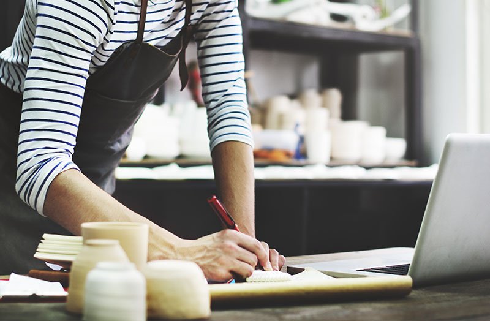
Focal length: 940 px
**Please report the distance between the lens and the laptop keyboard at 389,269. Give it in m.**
Its depth is about 1.64 m.

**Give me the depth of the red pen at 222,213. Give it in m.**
Its depth is about 1.56 m.

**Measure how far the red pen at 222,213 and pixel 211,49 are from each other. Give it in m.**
Best guess: 0.55 m.

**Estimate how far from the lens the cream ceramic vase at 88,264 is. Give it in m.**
That's 1.25 m.

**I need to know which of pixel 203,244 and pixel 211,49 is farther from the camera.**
Pixel 211,49.

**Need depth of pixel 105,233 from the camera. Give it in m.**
Estimated at 1.30 m.

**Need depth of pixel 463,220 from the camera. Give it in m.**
About 1.50 m from the camera.

